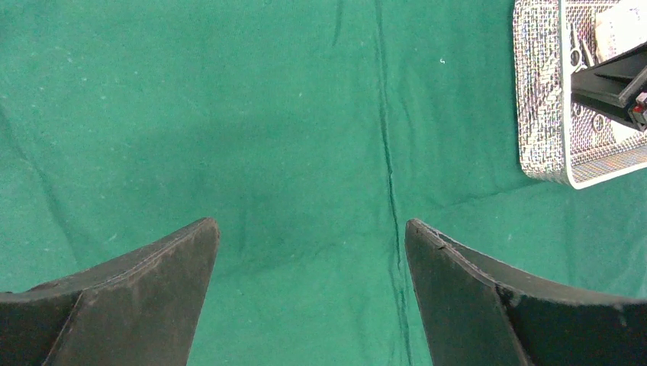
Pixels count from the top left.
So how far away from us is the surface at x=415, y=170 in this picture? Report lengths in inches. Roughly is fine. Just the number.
15
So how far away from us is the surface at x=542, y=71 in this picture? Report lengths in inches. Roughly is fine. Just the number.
15
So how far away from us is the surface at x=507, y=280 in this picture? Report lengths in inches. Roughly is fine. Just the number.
3
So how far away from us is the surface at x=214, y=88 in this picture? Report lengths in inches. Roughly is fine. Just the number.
11
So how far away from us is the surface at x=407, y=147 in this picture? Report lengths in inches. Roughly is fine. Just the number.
14
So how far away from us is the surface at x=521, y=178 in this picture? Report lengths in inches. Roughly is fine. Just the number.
18
